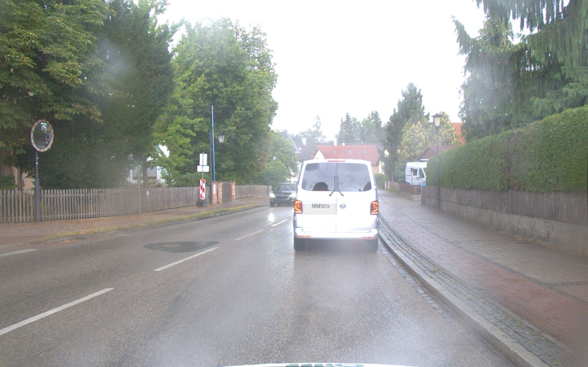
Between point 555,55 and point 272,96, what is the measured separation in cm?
3692

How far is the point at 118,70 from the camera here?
57.6ft

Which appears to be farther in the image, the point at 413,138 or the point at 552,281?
the point at 413,138

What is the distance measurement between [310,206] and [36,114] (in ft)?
34.2

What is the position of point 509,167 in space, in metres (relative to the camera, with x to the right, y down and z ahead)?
(5.48, -0.33, 12.86)

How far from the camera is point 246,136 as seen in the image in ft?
120

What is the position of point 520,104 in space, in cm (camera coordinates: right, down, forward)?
(649, -213, 1450)

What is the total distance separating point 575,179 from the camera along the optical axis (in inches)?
366

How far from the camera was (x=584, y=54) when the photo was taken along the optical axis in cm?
1261

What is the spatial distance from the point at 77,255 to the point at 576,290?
871 centimetres

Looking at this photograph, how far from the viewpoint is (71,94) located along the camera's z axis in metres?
15.1

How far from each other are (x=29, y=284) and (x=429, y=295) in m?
5.75

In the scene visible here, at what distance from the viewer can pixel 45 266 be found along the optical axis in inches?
339

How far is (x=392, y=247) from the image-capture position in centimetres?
1100

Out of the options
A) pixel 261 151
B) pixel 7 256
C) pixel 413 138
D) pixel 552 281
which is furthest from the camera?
pixel 413 138

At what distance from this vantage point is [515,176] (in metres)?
12.3

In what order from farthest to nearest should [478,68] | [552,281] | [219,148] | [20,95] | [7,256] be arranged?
1. [219,148]
2. [20,95]
3. [478,68]
4. [7,256]
5. [552,281]

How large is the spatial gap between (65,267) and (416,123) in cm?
4500

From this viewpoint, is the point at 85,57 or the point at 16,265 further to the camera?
the point at 85,57

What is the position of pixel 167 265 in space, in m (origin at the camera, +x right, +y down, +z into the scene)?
(-2.34, 1.45, 8.83)

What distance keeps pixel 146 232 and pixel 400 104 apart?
143 ft

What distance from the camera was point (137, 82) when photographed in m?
18.2

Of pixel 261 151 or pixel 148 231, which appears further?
pixel 261 151
